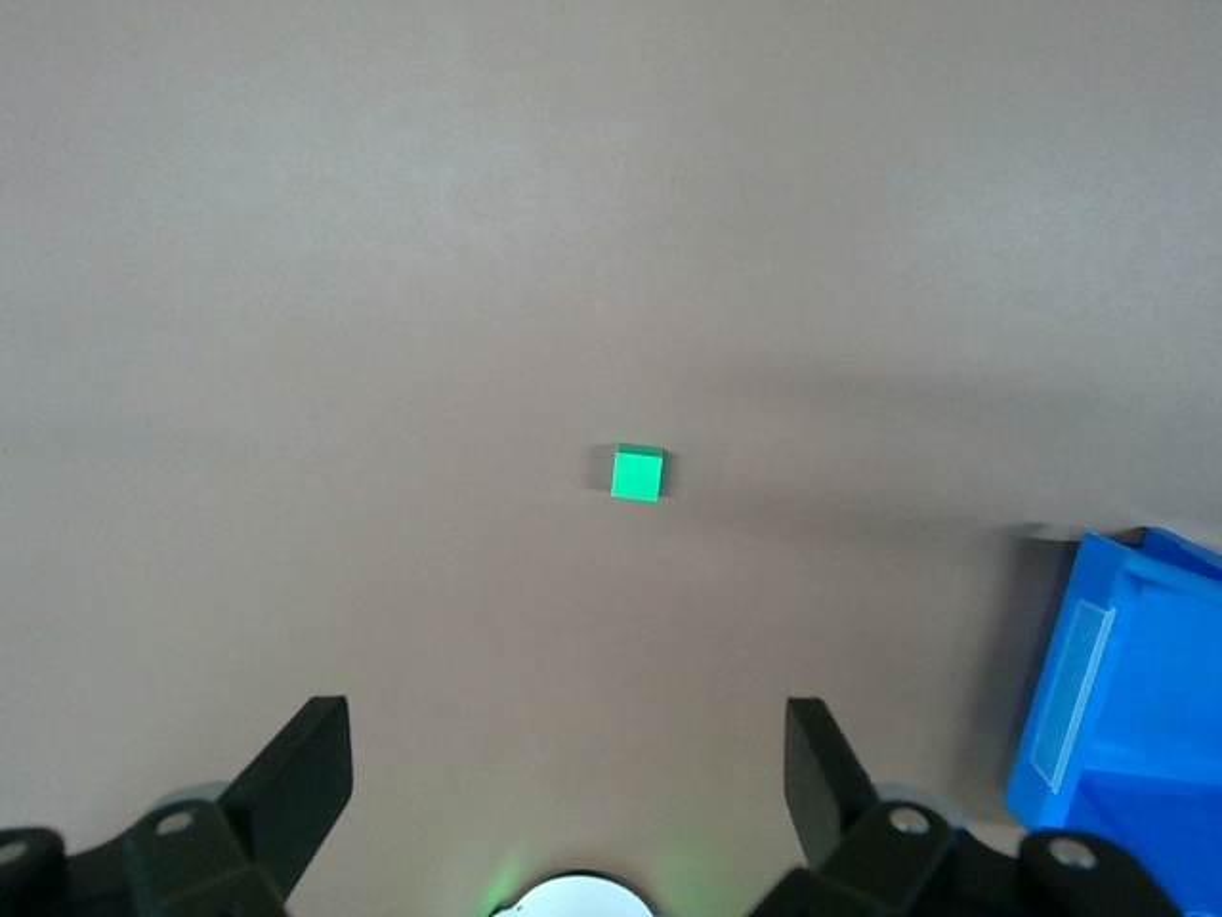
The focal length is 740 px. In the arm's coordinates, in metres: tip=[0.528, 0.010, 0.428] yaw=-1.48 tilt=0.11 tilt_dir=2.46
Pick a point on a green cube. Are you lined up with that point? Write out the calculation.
Green cube: at (638, 463)
Spot straight below the gripper: (644, 460)
Offset right in the image ≈ -0.004 m
Offset up in the image ≈ -0.002 m
Image right, in the arm's axes = (cos(yaw), sin(yaw)) = (cos(-1.48), sin(-1.48)) = (0.091, -0.996)
Image up, in the arm's axes = (-sin(yaw), cos(yaw)) = (0.996, 0.091)
Move = offset right × image right + offset up × image up = -0.004 × (0.091, -0.996) + (-0.002) × (0.996, 0.091) = (-0.002, 0.004) m
Goal = tip + move = (0.528, 0.010) + (-0.002, 0.004) = (0.526, 0.014) m
Length of the move = √((-0.002)² + 0.004²) = 0.004 m
Lined up (within 0.02 m)? 0.004 < 0.02, so yes
